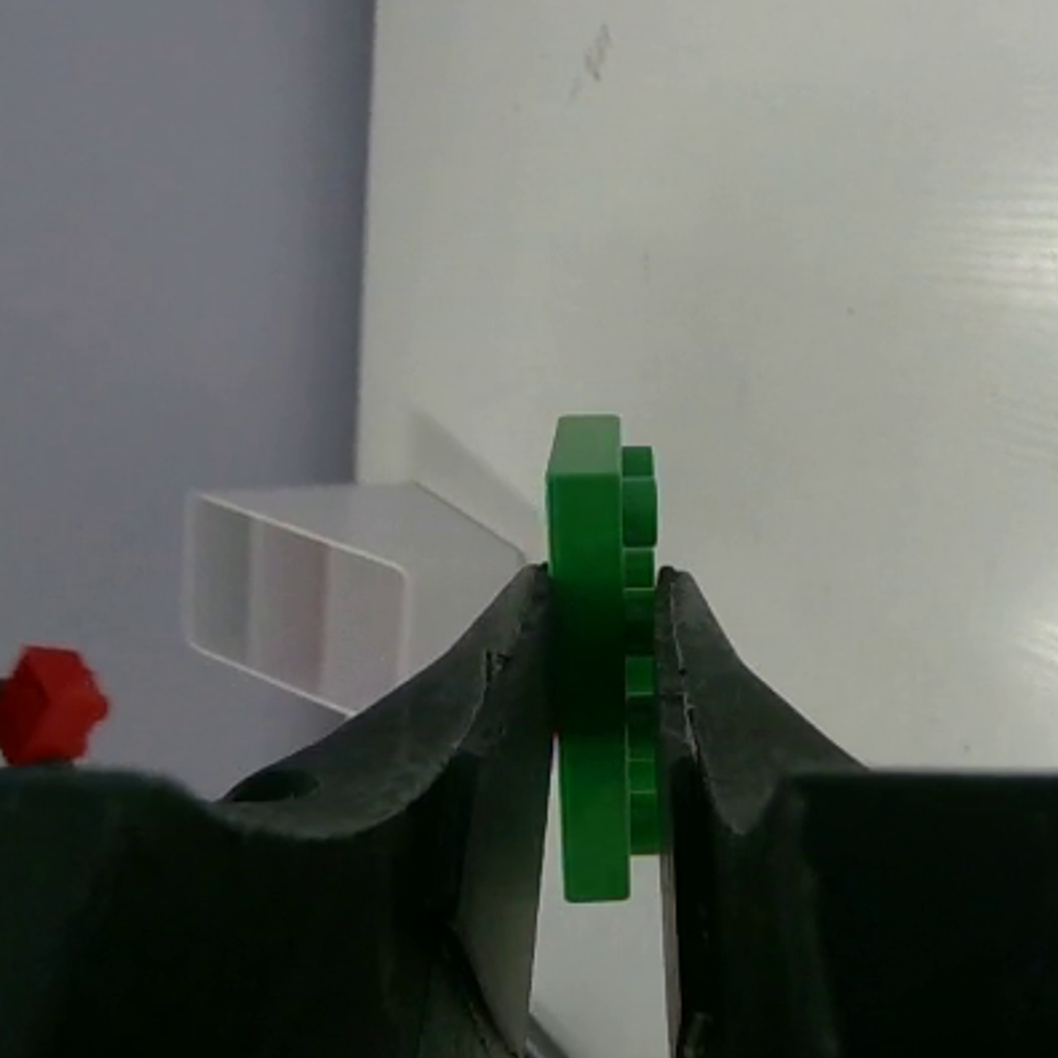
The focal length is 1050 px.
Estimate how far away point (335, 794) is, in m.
0.072
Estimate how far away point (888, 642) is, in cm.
38.2
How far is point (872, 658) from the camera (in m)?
0.388
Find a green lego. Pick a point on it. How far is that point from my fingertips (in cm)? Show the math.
Where the fingertips would meet: pixel (606, 592), depth ≈ 14.9 cm
Green lego: pixel (602, 492), depth ≈ 13.1 cm
Ahead = object depth − fingertip depth = 13.1 − 14.9 = -1.8 cm
Right of the fingertips ≈ 0.0 cm
Down from the fingertips ≈ -1.5 cm
Total distance = √(ahead² + right² + down²) = √((-1.8)² + 0.0² + (-1.5)²) = 2.3 cm
